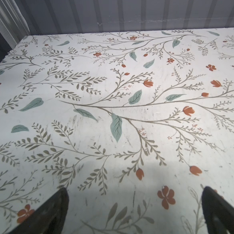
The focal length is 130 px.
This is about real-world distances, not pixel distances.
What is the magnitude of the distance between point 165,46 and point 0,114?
300 mm

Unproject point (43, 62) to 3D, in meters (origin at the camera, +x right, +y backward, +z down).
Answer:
(-0.138, -0.281, -0.099)

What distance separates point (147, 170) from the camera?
0.447 ft

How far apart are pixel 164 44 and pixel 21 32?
1.174ft

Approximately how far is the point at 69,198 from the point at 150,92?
6.20 inches

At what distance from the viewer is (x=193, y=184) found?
0.400ft

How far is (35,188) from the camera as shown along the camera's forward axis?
14.5 centimetres

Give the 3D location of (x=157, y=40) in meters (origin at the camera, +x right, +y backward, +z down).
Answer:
(0.089, -0.286, -0.157)

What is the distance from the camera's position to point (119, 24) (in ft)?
1.175

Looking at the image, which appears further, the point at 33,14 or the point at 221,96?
the point at 33,14

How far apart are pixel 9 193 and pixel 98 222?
9.3 centimetres

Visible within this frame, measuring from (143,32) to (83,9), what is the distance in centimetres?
15.6

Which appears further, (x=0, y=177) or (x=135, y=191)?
(x=0, y=177)

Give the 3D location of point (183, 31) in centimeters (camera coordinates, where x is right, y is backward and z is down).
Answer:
(15.6, -29.6, -18.5)

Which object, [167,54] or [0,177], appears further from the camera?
[167,54]

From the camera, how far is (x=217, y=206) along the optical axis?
0.069 meters

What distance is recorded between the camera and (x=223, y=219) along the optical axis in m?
0.065

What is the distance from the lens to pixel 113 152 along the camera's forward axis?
0.502 ft

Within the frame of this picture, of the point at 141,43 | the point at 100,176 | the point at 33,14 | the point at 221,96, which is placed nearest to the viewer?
the point at 100,176

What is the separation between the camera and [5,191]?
14.7 centimetres

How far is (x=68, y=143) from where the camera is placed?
16.9 centimetres

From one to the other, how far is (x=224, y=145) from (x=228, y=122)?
1.39 inches

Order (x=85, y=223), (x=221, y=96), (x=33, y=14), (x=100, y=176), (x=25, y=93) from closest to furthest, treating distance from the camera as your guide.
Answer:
(x=85, y=223) → (x=100, y=176) → (x=221, y=96) → (x=25, y=93) → (x=33, y=14)
